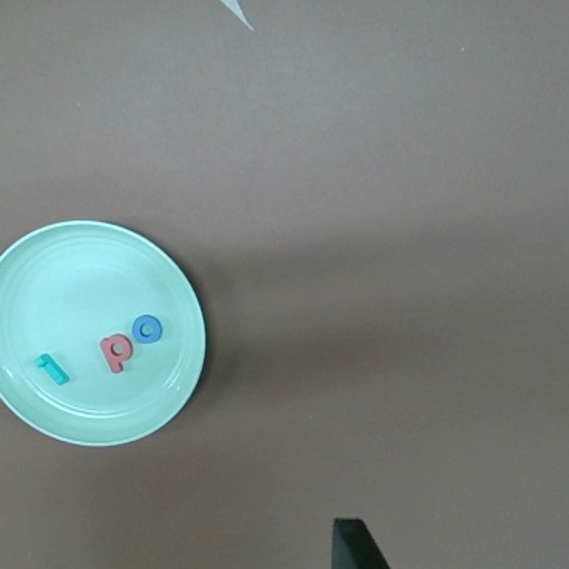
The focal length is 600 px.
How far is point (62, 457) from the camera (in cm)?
56.1
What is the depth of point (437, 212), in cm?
47.9
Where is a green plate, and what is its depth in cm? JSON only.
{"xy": [70, 287], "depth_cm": 51.8}
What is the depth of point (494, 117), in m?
0.458
